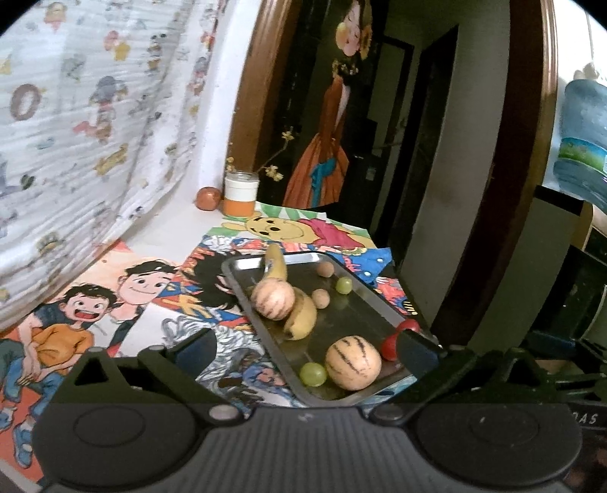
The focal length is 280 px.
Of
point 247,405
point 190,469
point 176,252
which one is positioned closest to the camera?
point 190,469

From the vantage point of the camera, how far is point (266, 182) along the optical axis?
3.065 feet

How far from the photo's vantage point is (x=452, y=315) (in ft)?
3.371

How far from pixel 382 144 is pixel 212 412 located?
8.848ft

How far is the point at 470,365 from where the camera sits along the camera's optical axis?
78 mm

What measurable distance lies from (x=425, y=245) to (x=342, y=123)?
85.6 centimetres

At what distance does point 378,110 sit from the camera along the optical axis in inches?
89.57

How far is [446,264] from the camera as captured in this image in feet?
4.234

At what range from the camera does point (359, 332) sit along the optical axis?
35.2 centimetres

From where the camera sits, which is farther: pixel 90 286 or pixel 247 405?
pixel 90 286

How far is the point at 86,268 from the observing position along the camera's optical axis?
0.988 feet

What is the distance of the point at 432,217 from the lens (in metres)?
1.543

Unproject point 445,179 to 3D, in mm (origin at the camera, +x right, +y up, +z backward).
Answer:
(798, 473, -1417)

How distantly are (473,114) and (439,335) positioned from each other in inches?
44.16

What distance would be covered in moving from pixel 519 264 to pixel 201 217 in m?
0.934

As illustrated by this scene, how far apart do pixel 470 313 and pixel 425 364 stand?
98.8 centimetres

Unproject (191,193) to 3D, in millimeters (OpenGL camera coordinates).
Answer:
(-299, 179, -673)

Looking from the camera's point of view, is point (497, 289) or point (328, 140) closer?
point (497, 289)

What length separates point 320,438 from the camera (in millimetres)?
50

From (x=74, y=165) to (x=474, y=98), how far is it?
1.625 metres

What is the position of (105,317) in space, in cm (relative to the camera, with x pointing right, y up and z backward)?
(-23.3, -6.5, -26.1)

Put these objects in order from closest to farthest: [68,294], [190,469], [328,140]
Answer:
[190,469]
[68,294]
[328,140]

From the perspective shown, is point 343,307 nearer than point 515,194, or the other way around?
point 343,307
